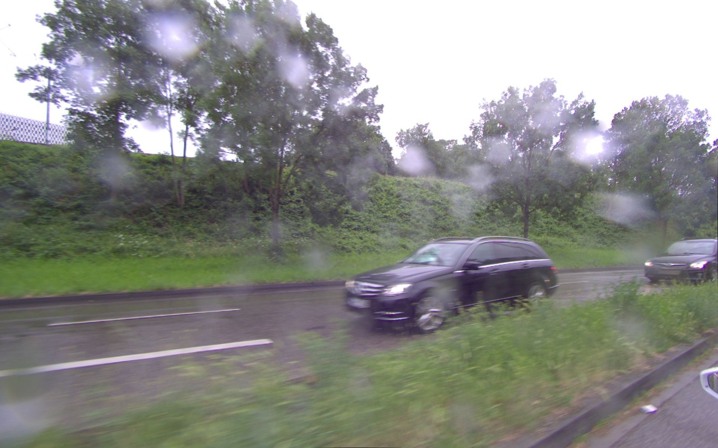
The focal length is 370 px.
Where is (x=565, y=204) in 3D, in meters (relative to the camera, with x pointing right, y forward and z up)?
(12.61, 22.75, 1.34)

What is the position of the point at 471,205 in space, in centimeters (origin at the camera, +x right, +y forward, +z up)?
(912, 3064, 173)

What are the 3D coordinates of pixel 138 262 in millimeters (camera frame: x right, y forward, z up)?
(-8130, 13439, -1247)

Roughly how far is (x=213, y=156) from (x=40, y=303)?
5.83 metres

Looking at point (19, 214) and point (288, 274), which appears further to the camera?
point (19, 214)

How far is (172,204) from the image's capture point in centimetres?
2049

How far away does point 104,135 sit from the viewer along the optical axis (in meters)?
17.2

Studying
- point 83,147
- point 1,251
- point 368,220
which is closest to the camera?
point 1,251

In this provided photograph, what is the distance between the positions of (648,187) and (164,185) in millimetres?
37107

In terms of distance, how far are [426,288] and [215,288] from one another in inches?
279

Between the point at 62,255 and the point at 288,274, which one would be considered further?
the point at 62,255

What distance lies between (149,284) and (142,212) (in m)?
11.2

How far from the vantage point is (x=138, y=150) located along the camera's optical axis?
67.8 ft

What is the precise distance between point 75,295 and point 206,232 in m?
9.84

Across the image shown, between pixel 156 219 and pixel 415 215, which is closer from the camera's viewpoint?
pixel 156 219

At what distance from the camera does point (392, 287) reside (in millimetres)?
6246

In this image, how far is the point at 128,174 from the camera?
69.4 ft

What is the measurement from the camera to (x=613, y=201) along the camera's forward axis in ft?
134

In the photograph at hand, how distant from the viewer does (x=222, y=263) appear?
571 inches

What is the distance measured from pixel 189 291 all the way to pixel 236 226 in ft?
34.9

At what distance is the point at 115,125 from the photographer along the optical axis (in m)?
18.2

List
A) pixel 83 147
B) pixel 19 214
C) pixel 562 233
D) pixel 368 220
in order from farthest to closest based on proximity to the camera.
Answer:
1. pixel 562 233
2. pixel 368 220
3. pixel 83 147
4. pixel 19 214

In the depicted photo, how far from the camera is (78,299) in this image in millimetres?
9163
